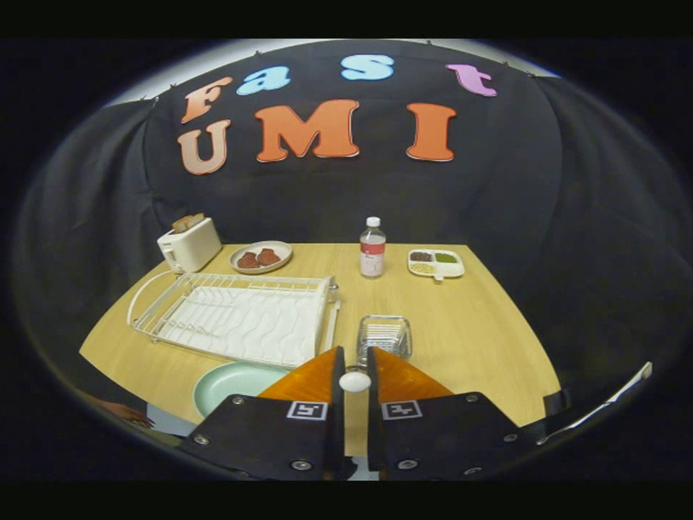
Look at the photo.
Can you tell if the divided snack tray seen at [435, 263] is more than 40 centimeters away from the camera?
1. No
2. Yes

2. Yes

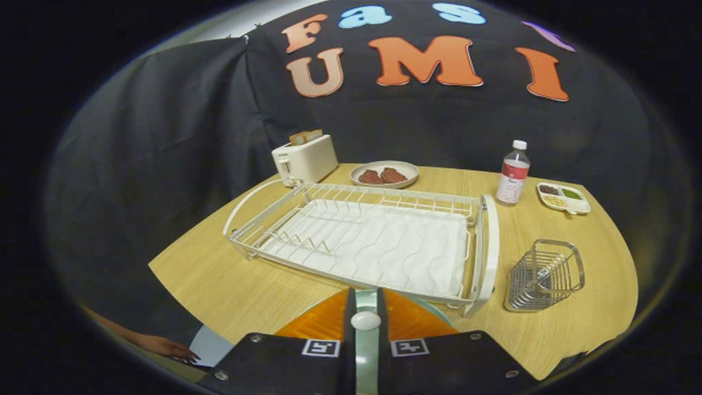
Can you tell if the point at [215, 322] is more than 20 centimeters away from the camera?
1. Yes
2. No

1. Yes

